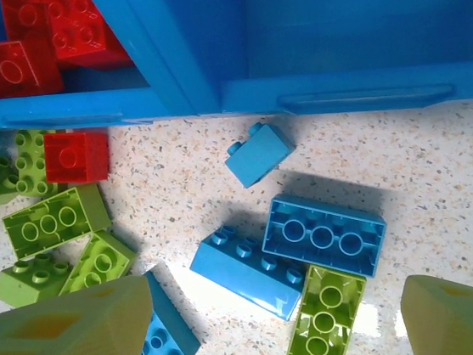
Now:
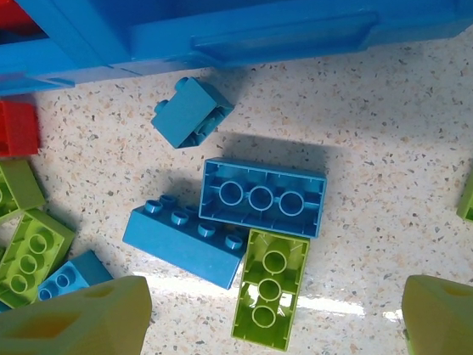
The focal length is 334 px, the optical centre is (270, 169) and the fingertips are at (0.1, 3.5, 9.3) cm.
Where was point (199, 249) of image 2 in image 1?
[261, 281]
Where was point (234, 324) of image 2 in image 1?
[289, 352]
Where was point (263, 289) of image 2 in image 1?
[318, 321]
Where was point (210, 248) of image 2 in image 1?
[272, 281]
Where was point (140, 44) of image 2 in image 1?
[230, 98]
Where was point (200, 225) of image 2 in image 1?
[263, 258]
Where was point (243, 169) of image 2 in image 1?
[307, 209]
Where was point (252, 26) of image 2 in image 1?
[336, 90]
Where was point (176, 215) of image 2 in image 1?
[240, 247]
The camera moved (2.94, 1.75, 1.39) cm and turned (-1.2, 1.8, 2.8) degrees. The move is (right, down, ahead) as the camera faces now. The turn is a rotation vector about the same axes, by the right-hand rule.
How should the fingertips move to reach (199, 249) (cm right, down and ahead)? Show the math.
Match in image 1: (261, 281)
Lens distortion: small
Without the rotation = (261, 281) rotated by (1.2, -1.8, -2.8) degrees = (256, 274)
Shift in x = 256 - 199 = 57 px
Pixels from centre = 256 - 270 = -14 px
Depth = (focal length · move right - pixels from centre · move ahead) / shift = (334 · 2.94 - (-14) · 1.39) / 57 = (981.96 - (-19.46)) / 57 = 1001.42 / 57 = 17.6 cm
Right of the camera = (x - centre x) · depth / focal length = (199 - 270) · 17.6 / 334 = -3.7 cm
Down from the camera = (y - centre y) · depth / focal length = (249 - 169) · 17.6 / 334 = 4.2 cm
From the fingertips = (right, down, depth) - fingertips = (-3.7, 4.2, 17.6) - (0.1, 3.5, 9.3) = (-3.8, 0.7, 8.3) cm
Between the fingers? no
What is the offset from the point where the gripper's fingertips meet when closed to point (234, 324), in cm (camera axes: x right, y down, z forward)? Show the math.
Match in image 1: (289, 352)
Lens distortion: small
Without the rotation = (289, 352) rotated by (1.2, -1.8, -2.8) degrees = (287, 342)
Shift in x = 287 - 234 = 53 px
Pixels from centre = 287 - 270 = 17 px
Depth = (focal length · move right - pixels from centre · move ahead) / shift = (334 · 2.94 - 17 · 1.39) / 53 = (981.96 - 23.63) / 53 = 958.33 / 53 = 18.1 cm
Right of the camera = (x - centre x) · depth / focal length = (234 - 270) · 18.1 / 334 = -2.0 cm
Down from the camera = (y - centre y) · depth / focal length = (324 - 169) · 18.1 / 334 = 8.4 cm
From the fingertips = (right, down, depth) - fingertips = (-2.0, 8.4, 18.1) - (0.1, 3.5, 9.3) = (-2.1, 4.9, 8.8) cm
Between the fingers? no
